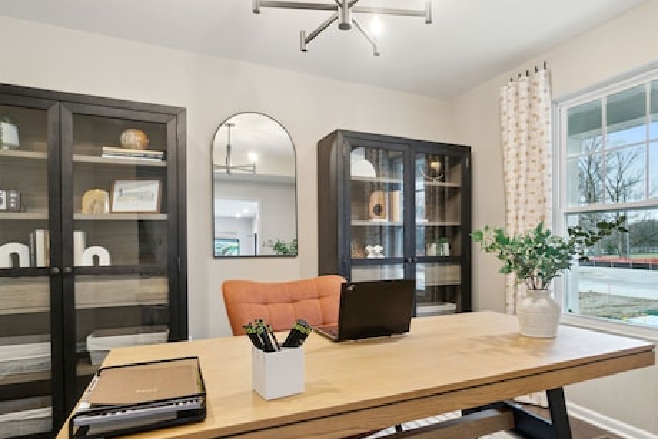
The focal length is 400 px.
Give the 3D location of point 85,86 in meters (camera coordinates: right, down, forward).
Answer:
(-1.50, -0.81, 2.74)

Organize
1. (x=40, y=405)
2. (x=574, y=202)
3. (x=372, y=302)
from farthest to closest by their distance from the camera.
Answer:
(x=574, y=202)
(x=40, y=405)
(x=372, y=302)

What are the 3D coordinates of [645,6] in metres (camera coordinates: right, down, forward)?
(1.82, -1.22, 2.25)

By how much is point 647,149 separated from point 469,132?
1460mm

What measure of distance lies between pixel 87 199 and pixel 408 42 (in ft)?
7.25

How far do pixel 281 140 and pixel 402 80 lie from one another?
1.14 m

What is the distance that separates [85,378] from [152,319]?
450mm

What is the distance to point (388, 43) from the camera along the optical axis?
277 centimetres

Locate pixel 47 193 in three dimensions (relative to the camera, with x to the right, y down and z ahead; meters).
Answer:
(-1.50, -0.12, 2.34)

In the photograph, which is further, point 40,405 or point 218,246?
point 218,246

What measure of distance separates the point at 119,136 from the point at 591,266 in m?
3.15

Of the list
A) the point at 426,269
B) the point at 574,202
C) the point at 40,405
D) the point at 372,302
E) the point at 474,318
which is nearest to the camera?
the point at 372,302

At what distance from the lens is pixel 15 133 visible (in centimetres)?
238

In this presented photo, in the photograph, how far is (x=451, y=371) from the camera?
43.5 inches

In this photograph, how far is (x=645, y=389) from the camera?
2.11 meters

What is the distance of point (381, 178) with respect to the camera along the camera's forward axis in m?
3.16

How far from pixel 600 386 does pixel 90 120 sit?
349 centimetres

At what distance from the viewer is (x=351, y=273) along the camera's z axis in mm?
2922

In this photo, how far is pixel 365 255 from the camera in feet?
10.0

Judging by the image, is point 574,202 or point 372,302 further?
point 574,202

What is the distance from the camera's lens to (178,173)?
254 centimetres

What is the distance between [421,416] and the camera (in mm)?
958
